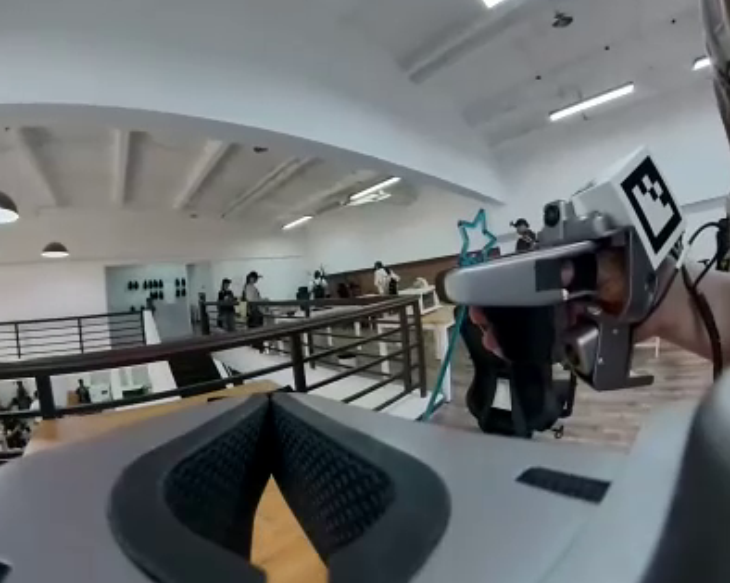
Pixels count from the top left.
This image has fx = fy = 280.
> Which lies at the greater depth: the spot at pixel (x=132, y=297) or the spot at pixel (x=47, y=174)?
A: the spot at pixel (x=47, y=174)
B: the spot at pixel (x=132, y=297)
B: the spot at pixel (x=132, y=297)
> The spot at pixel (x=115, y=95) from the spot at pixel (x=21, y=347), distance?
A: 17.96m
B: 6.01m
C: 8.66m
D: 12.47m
B: 6.01m
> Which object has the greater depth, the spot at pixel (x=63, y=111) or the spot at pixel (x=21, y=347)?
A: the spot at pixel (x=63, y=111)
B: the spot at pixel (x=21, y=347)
B: the spot at pixel (x=21, y=347)
